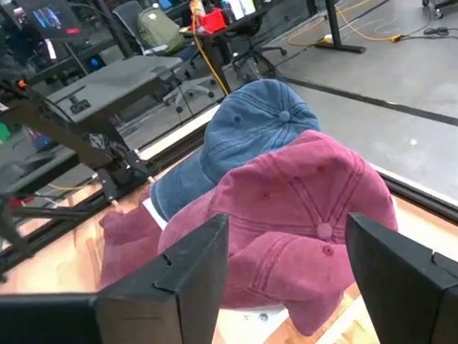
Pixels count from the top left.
If x runs from the photo's left edge rightward, is the brim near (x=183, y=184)'s x minus the blue hat's x negative?

Yes.

To bring the blue hat toward the brim, should the gripper drag it leftward in the image?

Yes.

Scanning the photo from top to bottom, do you reach the brim before the blue hat?

No.

